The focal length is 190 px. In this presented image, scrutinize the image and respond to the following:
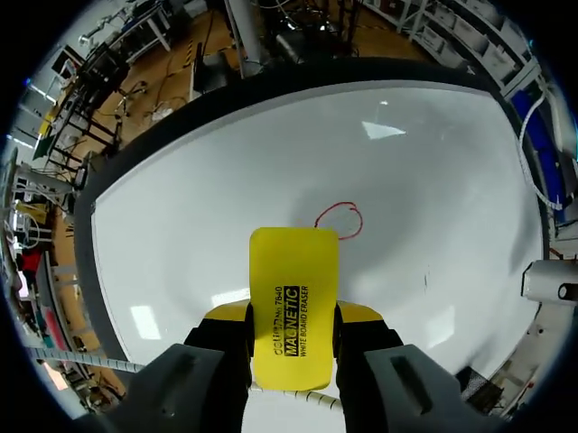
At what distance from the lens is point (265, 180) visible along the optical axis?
0.175 m

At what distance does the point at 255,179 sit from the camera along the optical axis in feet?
0.576

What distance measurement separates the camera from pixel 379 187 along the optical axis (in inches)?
6.59

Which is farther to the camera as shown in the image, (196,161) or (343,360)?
(196,161)

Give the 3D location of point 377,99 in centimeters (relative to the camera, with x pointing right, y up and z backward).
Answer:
(10.1, 14.5, -17.8)

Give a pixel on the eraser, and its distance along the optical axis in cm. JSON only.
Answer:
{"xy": [293, 302], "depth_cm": 8.7}

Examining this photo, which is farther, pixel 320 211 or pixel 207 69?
pixel 207 69

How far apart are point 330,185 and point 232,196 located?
0.304 feet

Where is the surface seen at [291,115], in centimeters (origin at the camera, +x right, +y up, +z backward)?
(-0.3, 11.3, -18.1)

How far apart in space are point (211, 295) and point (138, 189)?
0.557 feet

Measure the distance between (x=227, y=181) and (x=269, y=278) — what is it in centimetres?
12.3

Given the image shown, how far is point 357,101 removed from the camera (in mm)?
179

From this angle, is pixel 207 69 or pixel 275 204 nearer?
pixel 275 204

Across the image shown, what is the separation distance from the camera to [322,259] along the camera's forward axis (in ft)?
0.298

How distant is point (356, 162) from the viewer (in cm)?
17.1

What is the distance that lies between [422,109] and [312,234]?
0.764 feet

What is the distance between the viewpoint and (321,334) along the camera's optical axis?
8.3cm

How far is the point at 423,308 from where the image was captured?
15.0cm
